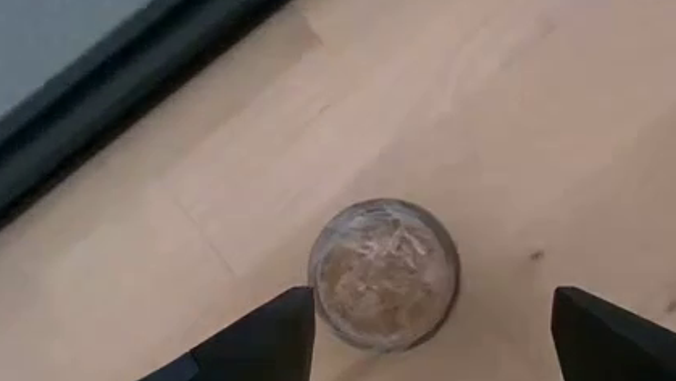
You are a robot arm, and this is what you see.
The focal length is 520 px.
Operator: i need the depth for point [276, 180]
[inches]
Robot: 7.3 in
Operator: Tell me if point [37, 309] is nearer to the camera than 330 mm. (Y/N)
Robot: Y
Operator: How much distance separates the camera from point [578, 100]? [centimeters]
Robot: 17.9 cm
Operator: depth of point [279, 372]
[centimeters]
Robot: 8.2 cm
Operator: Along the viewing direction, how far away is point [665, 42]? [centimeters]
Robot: 17.9 cm
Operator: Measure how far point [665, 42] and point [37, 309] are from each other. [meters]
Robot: 0.240 m
